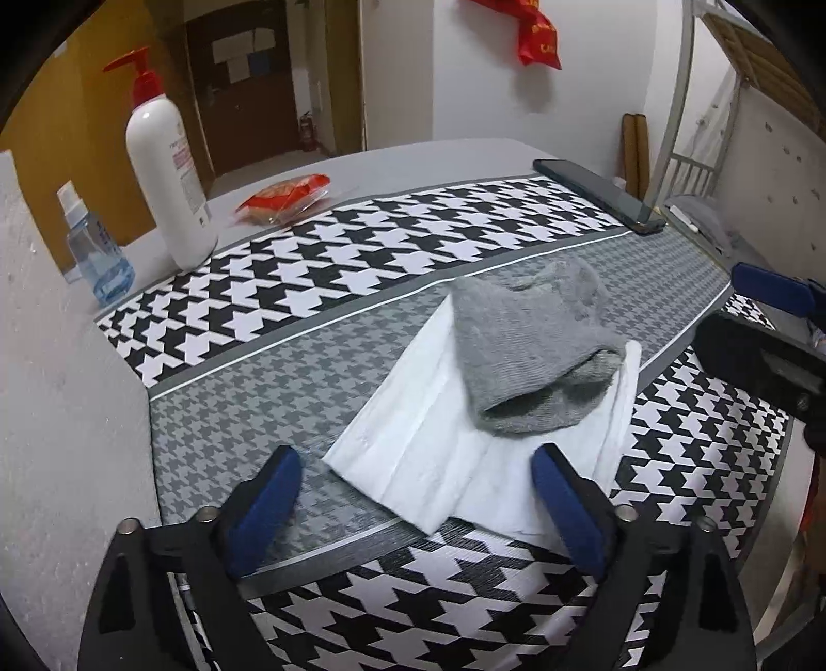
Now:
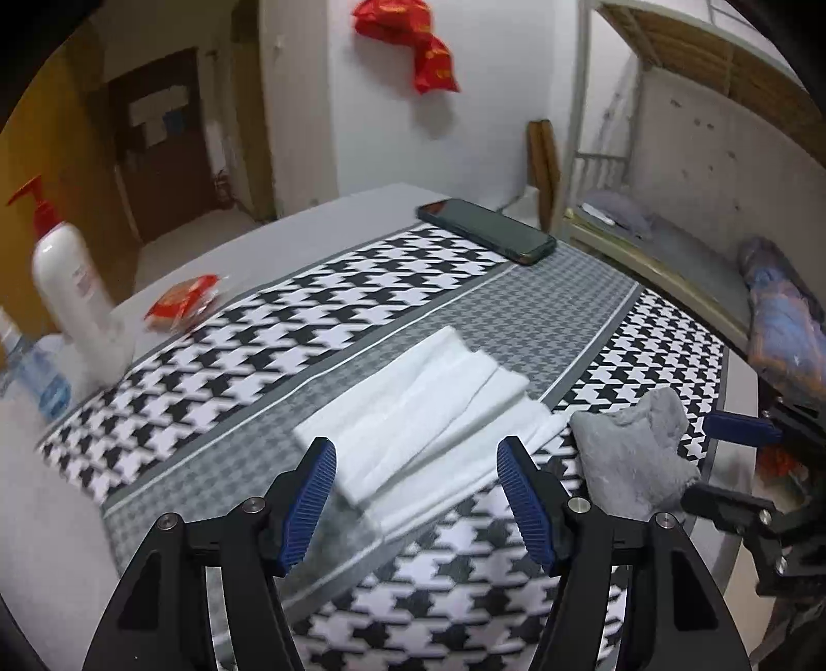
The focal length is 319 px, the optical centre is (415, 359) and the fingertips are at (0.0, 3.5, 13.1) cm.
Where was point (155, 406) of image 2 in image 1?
[238, 291]
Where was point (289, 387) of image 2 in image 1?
[412, 287]
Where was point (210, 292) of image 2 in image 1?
[320, 191]
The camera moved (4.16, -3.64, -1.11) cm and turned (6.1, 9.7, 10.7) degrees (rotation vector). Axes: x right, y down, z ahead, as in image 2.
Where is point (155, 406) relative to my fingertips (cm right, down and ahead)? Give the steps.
Same point in image 1: (238, 291)
Lens distortion: too large to triangulate
Estimated depth ≈ 17.3 cm
Right of the camera ≈ -19.0 cm
Down from the camera ≈ 3.5 cm
Offset = (right, down, depth) − fingertips = (-19.0, 3.5, 17.3) − (0.0, 3.5, 13.1) = (-19.0, 0.0, 4.2) cm
Would the fingertips close on that exact spot? no
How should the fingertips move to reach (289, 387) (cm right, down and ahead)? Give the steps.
Same point in image 1: (412, 287)
Lens distortion: too large to triangulate
Estimated depth ≈ 18.9 cm
Right of the camera ≈ -7.9 cm
Down from the camera ≈ 1.8 cm
Offset = (right, down, depth) − fingertips = (-7.9, 1.8, 18.9) − (0.0, 3.5, 13.1) = (-7.9, -1.7, 5.8) cm
Would the fingertips close on that exact spot? no
